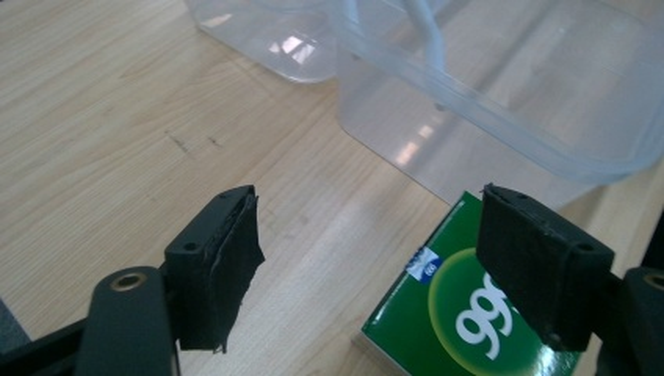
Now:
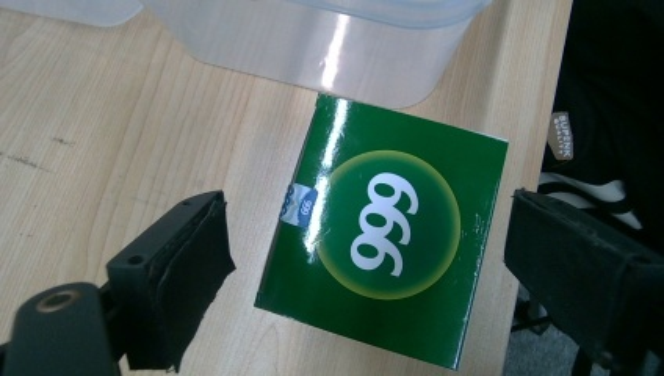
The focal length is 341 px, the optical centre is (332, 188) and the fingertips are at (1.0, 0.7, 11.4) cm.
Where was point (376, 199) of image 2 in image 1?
[489, 287]
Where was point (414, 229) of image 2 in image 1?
[515, 326]
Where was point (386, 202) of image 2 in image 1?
[496, 293]
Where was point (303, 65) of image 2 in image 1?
[427, 165]
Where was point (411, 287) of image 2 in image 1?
[500, 373]
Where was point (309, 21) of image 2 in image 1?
[449, 129]
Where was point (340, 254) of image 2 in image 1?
[447, 319]
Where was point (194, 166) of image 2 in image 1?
[307, 205]
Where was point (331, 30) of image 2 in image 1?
[466, 144]
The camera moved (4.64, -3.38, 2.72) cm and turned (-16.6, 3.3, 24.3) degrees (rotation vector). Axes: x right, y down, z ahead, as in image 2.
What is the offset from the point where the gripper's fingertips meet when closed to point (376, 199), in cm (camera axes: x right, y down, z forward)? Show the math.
Same point in image 1: (489, 287)
Lens distortion: small
Without the rotation = (489, 287) rotated by (16.6, -3.3, -24.3) degrees = (470, 121)
Disparity in x = 470 - 376 = 94 px
Pixels from centre = 470 - 332 = 138 px
Depth = (focal length * move right - pixels from centre * move ahead) / disparity = (341 * 4.64 - 138 * 2.72) / 94 = (1582.24 - 375.36) / 94 = 1206.88 / 94 = 12.8 cm
Right of the camera = (x - centre x) * depth / focal length = (376 - 332) * 12.8 / 341 = 1.7 cm
Down from the camera = (y - centre y) * depth / focal length = (199 - 188) * 12.8 / 341 = 0.4 cm
Offset = (right, down, depth) - fingertips = (1.7, 0.4, 12.8) - (1.0, 0.7, 11.4) = (0.7, -0.3, 1.4) cm
Would closing now pinch that exact spot? maybe
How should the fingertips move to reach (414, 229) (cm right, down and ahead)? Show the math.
Same point in image 1: (515, 326)
Lens distortion: small
Without the rotation = (515, 326) rotated by (16.6, -3.3, -24.3) degrees = (502, 145)
Disparity in x = 502 - 414 = 88 px
Pixels from centre = 502 - 332 = 170 px
Depth = (focal length * move right - pixels from centre * move ahead) / disparity = (341 * 4.64 - 170 * 2.72) / 88 = (1582.24 - 462.4) / 88 = 1119.84 / 88 = 12.7 cm
Right of the camera = (x - centre x) * depth / focal length = (414 - 332) * 12.7 / 341 = 3.1 cm
Down from the camera = (y - centre y) * depth / focal length = (229 - 188) * 12.7 / 341 = 1.5 cm
Offset = (right, down, depth) - fingertips = (3.1, 1.5, 12.7) - (1.0, 0.7, 11.4) = (2.1, 0.8, 1.3) cm
Would closing now pinch that exact spot? maybe
